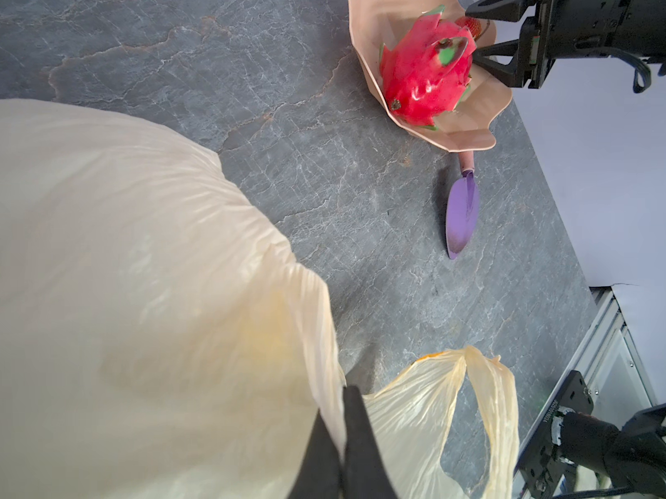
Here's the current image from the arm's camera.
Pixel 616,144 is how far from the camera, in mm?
452 mm
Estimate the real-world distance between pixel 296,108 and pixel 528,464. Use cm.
52.0 cm
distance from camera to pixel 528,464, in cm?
37.9 cm
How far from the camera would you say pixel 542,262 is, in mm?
474 mm
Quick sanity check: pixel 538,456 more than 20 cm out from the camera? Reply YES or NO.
YES
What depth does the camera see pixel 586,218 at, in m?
0.523 m
